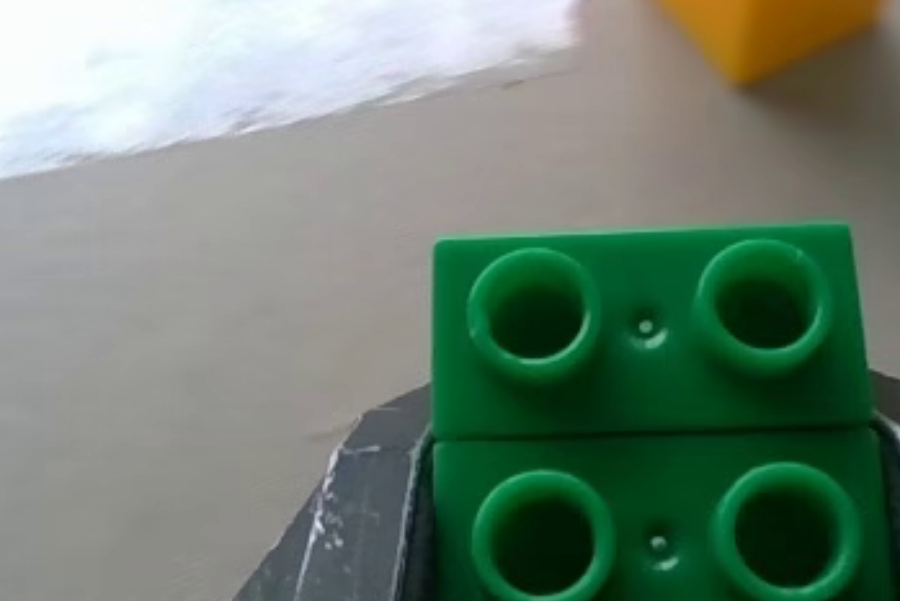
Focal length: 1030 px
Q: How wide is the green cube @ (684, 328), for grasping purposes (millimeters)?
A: 15 millimeters
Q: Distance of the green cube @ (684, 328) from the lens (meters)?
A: 0.076 meters
